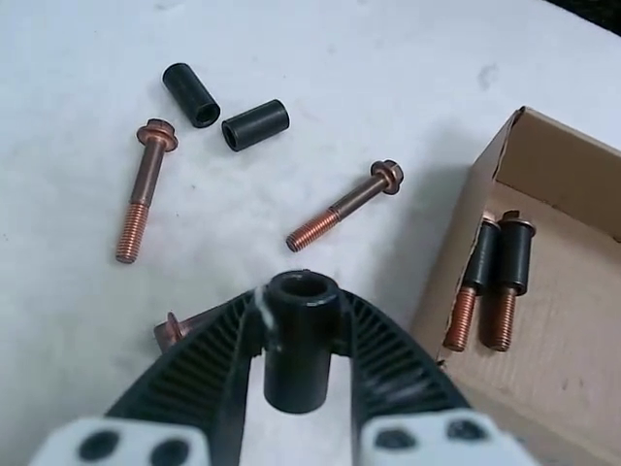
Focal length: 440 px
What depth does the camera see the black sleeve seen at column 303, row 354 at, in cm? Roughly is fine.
12 centimetres
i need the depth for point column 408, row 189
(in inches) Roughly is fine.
10 inches
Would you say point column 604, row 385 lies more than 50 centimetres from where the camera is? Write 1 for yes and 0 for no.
0
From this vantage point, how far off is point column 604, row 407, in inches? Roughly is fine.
9 inches
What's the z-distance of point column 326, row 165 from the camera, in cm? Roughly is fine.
25 centimetres
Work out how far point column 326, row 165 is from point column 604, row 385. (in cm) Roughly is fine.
19 centimetres
